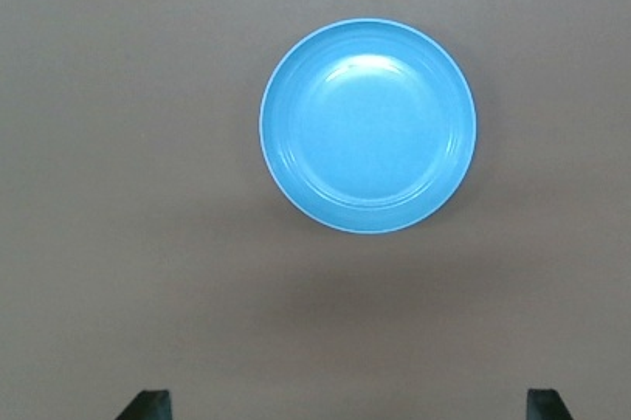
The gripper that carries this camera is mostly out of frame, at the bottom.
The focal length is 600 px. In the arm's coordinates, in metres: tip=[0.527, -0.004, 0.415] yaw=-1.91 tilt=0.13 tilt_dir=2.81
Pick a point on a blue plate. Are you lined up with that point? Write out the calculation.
Blue plate: pixel (369, 123)
Going straight down, the gripper lands at: (377, 147)
Gap right in the picture ≈ -0.007 m
Gap up in the picture ≈ 0.023 m
Picture right, in the arm's axes = (cos(yaw), sin(yaw)) = (cos(-1.91), sin(-1.91)) = (-0.333, -0.943)
Picture up, in the arm's axes = (-sin(yaw), cos(yaw)) = (0.943, -0.333)
Move = gap right × picture right + gap up × picture up = -0.007 × (-0.333, -0.943) + 0.023 × (0.943, -0.333) = (0.024, -0.001) m
Goal = tip + move = (0.527, -0.004) + (0.024, -0.001) = (0.551, -0.005) m
Distance to move = √(0.024² + (-0.001)²) = 0.024 m
Lined up (within 0.02 m)? 0.024 ≥ 0.02, so no
